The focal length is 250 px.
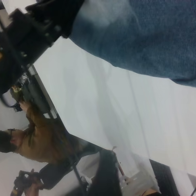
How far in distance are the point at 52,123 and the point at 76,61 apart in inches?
68.91

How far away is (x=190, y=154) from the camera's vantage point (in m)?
0.352

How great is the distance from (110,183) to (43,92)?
176.0 centimetres

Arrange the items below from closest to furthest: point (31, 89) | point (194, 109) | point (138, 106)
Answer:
point (194, 109) < point (138, 106) < point (31, 89)

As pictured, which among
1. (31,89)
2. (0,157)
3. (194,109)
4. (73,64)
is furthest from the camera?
(0,157)

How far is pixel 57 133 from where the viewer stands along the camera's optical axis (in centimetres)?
221.7

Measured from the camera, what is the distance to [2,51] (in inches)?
11.68

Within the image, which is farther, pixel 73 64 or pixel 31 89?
pixel 31 89

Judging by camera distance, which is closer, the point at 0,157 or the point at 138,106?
the point at 138,106

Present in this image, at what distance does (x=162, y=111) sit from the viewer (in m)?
0.356

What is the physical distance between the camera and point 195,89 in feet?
0.922

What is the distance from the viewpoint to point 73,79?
2.042 feet

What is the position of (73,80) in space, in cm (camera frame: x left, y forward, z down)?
(6.1, 62.5, -4.3)

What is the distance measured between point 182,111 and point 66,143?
1956mm

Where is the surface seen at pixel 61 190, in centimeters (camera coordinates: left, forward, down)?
(40.5, 277.1, 103.3)

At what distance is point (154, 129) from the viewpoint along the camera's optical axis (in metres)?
0.403

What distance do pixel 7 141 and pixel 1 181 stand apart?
592 mm

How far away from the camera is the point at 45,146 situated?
2223 mm

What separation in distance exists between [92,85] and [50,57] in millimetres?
226

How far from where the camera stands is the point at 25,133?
239.4 cm

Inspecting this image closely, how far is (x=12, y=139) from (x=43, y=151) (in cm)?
38.8

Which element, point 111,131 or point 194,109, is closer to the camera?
point 194,109

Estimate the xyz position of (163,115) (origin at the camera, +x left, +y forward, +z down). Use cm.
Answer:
(-9.3, 35.9, 2.5)
